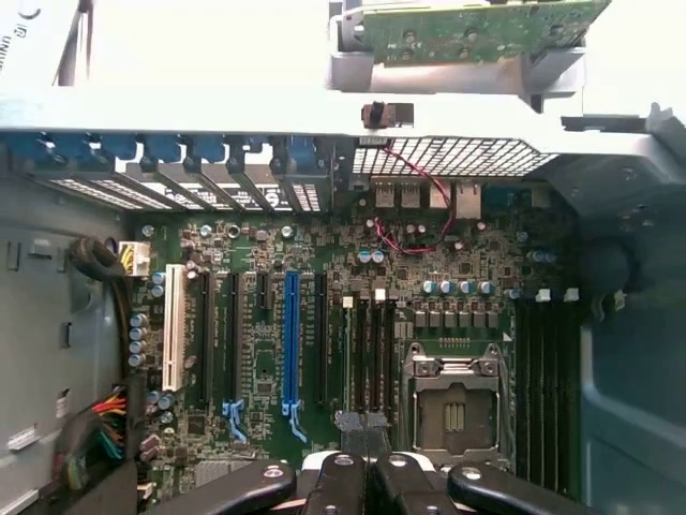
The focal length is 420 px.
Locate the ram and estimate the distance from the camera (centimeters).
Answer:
[375,354], 30.0 centimeters

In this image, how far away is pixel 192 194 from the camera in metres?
0.251

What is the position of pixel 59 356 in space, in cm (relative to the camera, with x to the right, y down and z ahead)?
(-15.9, 5.3, 23.5)

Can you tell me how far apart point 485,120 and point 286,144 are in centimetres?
8.3

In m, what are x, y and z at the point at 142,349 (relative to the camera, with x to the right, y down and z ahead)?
(-0.140, 0.061, 0.294)

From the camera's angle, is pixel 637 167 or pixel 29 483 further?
pixel 29 483

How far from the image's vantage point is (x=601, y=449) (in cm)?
27.9

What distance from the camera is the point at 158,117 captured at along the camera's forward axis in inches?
6.15

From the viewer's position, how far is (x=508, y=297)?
0.999 feet

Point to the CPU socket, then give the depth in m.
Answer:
(455,412), 0.298 m

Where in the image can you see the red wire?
(416, 250)

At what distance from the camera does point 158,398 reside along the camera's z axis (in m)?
0.291

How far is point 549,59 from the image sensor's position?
0.982 ft

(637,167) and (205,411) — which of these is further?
(205,411)

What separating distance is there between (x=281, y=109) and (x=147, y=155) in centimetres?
7.8

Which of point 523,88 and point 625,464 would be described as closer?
point 625,464

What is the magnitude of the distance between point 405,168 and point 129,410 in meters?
0.236

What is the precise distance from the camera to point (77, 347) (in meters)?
0.251

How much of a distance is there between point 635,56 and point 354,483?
399 mm

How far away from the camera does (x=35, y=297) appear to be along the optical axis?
21.6 centimetres
